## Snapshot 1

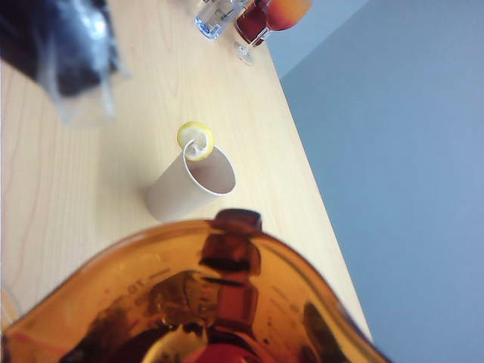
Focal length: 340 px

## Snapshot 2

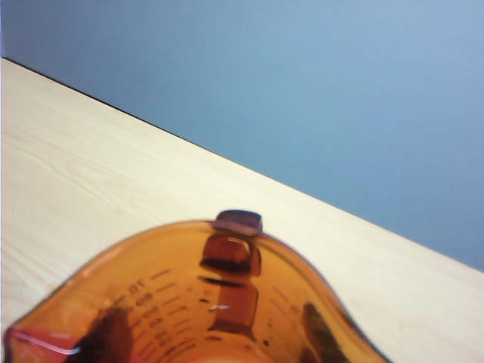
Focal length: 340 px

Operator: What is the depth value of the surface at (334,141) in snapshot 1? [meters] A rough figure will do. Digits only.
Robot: 2.1
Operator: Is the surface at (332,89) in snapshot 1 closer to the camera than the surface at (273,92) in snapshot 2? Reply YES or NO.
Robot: NO
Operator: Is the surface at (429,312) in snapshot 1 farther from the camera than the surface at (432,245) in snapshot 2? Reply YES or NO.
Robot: YES
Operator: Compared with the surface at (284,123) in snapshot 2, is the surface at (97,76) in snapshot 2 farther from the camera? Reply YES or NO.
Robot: YES
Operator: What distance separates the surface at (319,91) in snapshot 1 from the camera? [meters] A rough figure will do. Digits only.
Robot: 2.3
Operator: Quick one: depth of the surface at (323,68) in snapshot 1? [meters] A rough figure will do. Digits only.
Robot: 2.3
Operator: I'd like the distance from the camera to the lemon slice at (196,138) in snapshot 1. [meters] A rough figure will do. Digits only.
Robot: 0.4
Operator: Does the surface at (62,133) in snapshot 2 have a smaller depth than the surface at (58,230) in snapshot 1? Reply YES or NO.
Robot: NO
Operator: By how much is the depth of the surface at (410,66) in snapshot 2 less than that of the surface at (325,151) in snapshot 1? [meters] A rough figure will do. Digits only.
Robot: 1.6
